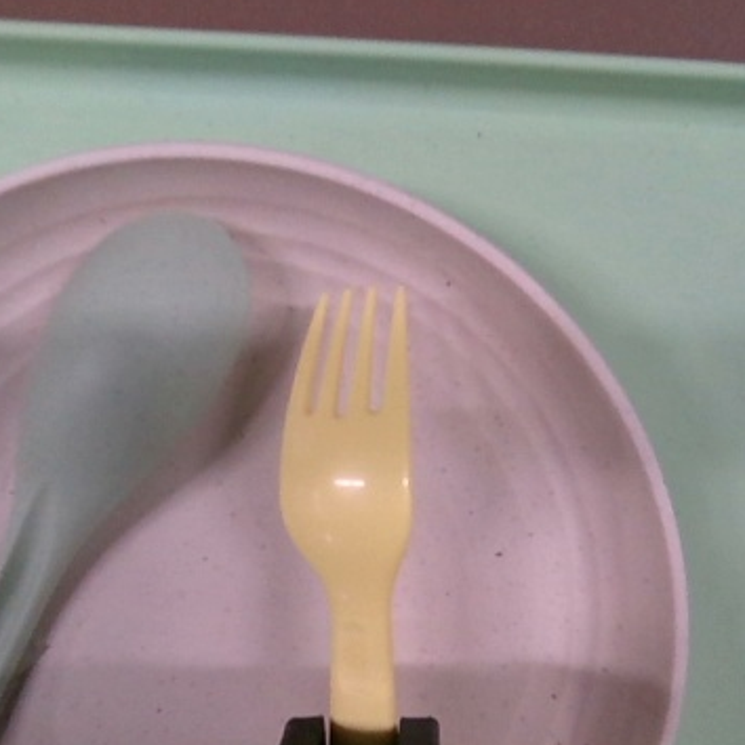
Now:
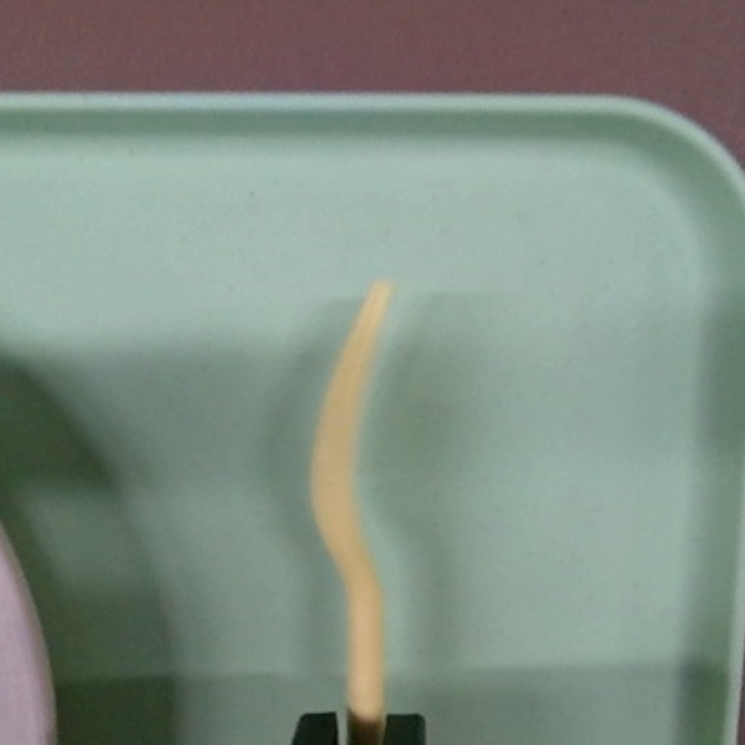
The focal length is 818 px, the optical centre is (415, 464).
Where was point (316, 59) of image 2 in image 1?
out of view
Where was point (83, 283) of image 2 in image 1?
[683, 248]
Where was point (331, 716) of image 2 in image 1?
on the gripper
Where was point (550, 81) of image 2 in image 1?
out of view
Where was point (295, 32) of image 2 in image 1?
out of view
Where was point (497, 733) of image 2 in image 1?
out of view
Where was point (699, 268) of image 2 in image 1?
out of view
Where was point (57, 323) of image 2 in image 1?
[654, 284]
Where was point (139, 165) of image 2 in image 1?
out of view
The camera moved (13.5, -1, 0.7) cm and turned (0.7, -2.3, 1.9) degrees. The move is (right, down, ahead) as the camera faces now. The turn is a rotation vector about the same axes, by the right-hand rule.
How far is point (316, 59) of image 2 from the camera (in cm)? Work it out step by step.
Match in image 1: out of view, so can't triangulate
Depth ≈ 16.6 cm
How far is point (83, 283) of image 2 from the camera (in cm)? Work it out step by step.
Match in image 1: (683, 248)
Lens distortion: small
With the camera's turn undone = (683, 248) rotated by (-0.7, 2.3, -1.9) degrees = (712, 246)
Disparity in x = 712 - 83 = 629 px
Pixels from centre = 712 - 415 = 297 px
Depth = (focal length * move right - pixels from centre * move ahead) / disparity = (818 * 13.5 - 297 * 0.7) / 629 = (11043 - 207.9) / 629 = 10835.1 / 629 = 17.2 cm
